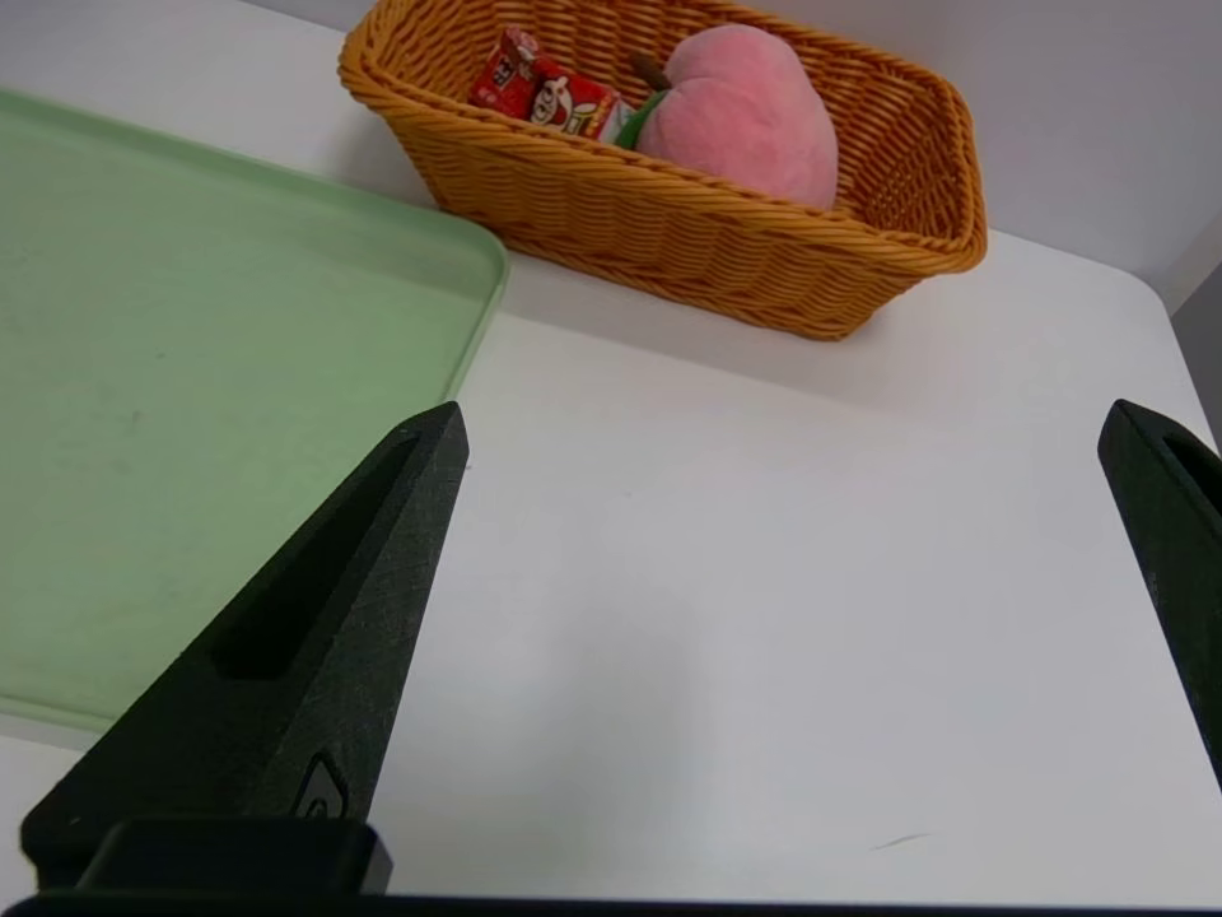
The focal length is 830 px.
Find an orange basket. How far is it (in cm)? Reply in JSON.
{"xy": [789, 265], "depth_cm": 37.9}
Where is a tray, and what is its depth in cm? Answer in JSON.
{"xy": [178, 313], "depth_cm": 34.1}
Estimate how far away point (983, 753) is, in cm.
31.0
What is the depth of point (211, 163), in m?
0.39
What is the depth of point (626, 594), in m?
0.32
